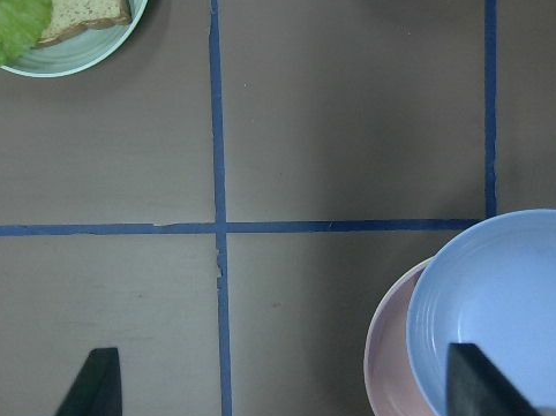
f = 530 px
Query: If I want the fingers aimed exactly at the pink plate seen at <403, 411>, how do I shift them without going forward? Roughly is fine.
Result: 13 cm to the right, then 20 cm down
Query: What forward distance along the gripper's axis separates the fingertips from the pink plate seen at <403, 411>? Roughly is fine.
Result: 30 cm
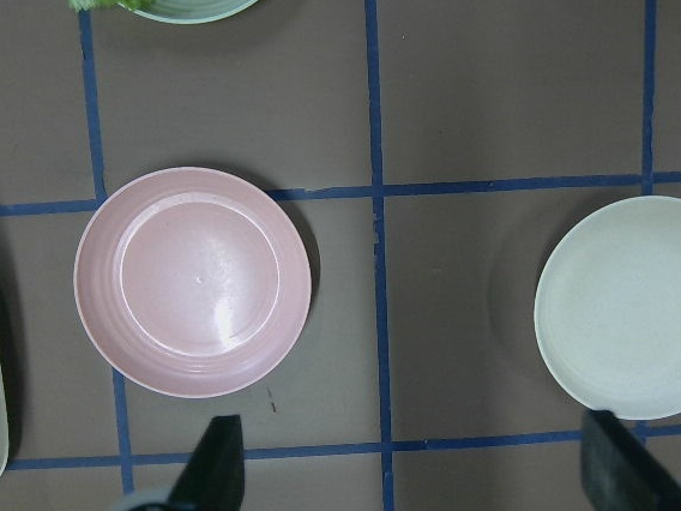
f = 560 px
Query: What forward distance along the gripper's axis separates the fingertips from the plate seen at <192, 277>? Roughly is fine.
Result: 34 cm
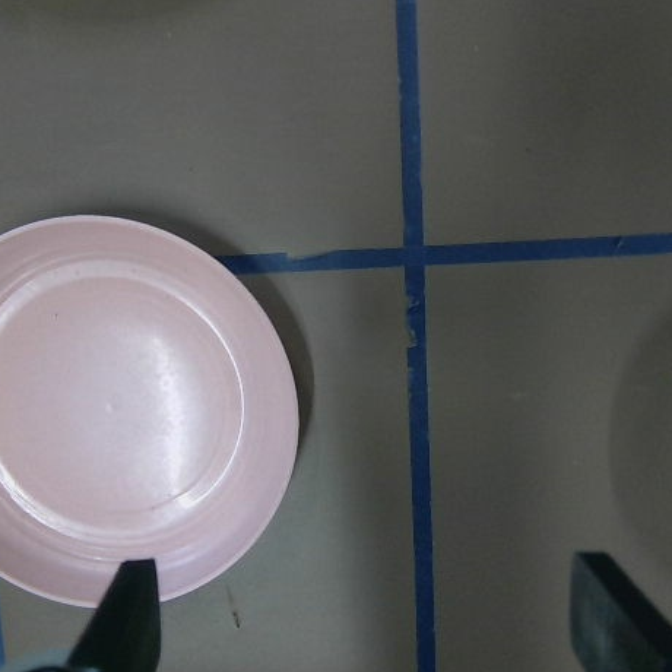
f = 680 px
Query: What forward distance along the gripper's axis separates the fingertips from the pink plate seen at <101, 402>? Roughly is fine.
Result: 20 cm
